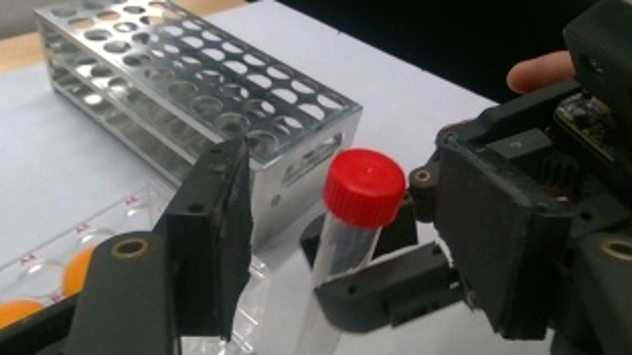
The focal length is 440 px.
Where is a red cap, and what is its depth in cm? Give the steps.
Position in the image: (363, 189)
Edge pixels: (329, 176), (400, 200)
Size in the image = √((400 − 329)² + (200 − 176)²) = 75 px
Physical size ≈ 1.9 cm
Distance = focal length × physical size / size in the image = 440 × 1.9 / 75 = 11.1 cm
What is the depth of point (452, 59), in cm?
107.4
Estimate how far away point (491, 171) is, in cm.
8.3
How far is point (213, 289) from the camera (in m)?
0.079
